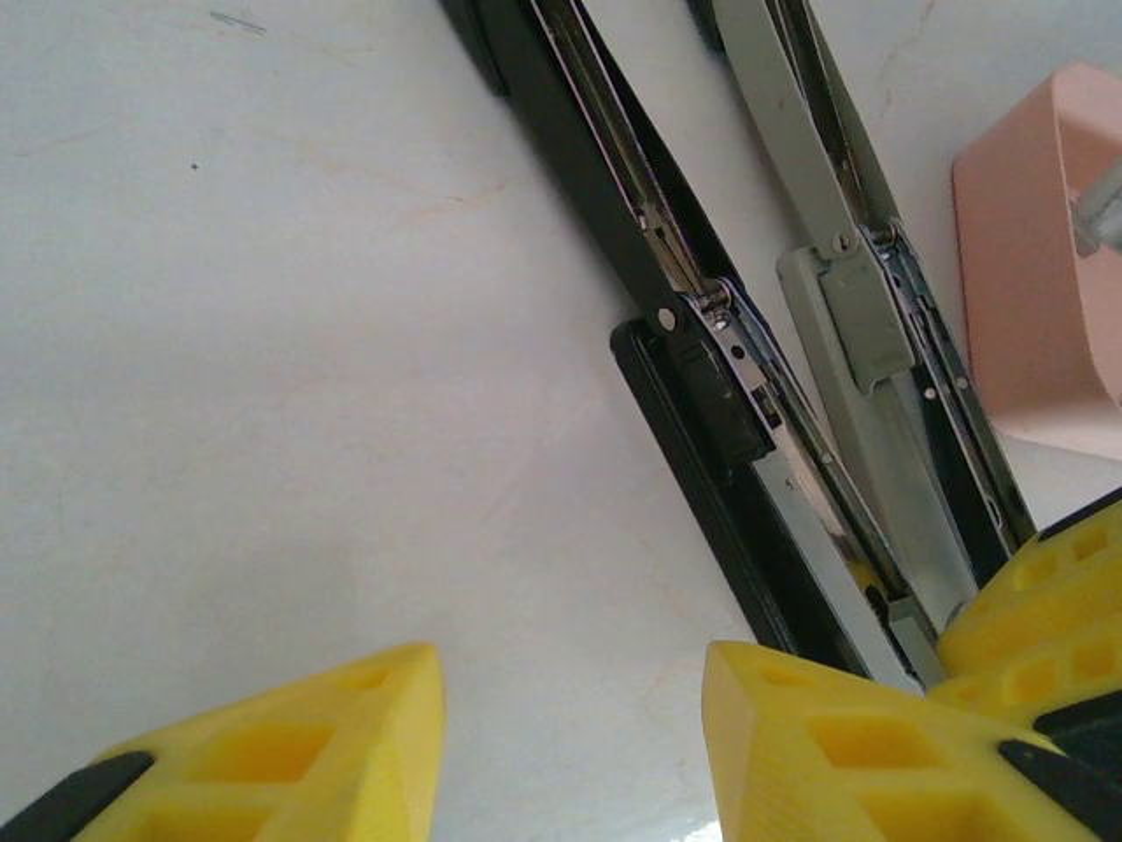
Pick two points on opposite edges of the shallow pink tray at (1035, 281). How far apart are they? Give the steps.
Actual span ≈ 11.7 cm
Edges: (1036, 88), (1036, 441)
Span in pixels = 441 − 88 = 353 px
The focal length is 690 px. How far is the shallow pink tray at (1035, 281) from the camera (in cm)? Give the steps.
Depth = focal length × actual span ÷ span in pixels = 690 × 11.7 ÷ 353 = 22.9 cm
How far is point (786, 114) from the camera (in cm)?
20.7
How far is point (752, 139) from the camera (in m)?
0.228
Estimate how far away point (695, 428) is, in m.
0.183
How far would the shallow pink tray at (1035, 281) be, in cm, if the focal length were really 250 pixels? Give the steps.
Depth = focal length × actual span ÷ span in pixels = 250 × 11.7 ÷ 353 = 8.3 cm
